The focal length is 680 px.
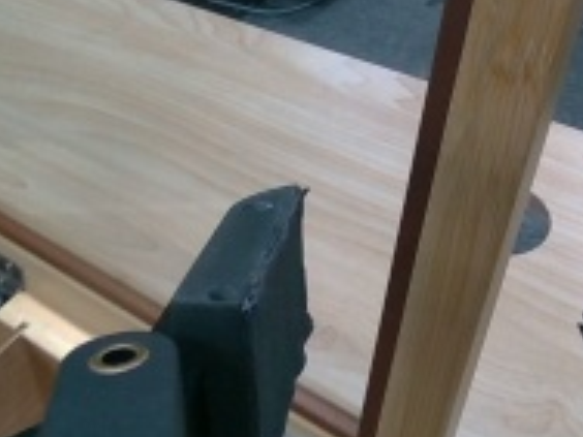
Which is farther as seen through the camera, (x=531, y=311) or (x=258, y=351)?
(x=531, y=311)

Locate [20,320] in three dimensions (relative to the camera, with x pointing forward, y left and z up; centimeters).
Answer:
(25.1, 9.2, -3.5)

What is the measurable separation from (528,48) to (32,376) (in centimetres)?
21.6

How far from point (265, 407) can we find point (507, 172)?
2.93 inches

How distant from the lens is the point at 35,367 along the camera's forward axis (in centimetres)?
25.8

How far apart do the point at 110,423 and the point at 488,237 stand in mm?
94

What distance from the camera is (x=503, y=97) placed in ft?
0.40

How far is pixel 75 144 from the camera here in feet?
0.81

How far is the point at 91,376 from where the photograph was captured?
68 mm

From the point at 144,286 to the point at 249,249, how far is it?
0.15 metres

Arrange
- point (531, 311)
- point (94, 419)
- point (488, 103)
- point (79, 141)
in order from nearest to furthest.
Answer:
point (94, 419)
point (488, 103)
point (79, 141)
point (531, 311)

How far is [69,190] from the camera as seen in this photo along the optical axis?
0.812ft

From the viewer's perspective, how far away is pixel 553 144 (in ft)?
1.22

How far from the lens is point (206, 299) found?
0.07 m

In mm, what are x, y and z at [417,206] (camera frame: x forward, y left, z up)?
(144, -28, 3)

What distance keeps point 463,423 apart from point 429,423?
0.398ft

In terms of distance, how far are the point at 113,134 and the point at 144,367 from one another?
0.18m

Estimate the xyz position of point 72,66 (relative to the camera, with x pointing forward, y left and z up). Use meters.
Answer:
(0.251, 0.076, 0.054)

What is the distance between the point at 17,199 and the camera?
26.0 cm

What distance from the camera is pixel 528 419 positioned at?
27.1cm

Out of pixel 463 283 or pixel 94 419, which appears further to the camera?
pixel 463 283

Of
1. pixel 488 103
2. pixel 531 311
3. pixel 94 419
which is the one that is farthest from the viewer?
pixel 531 311

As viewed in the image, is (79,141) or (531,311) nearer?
(79,141)
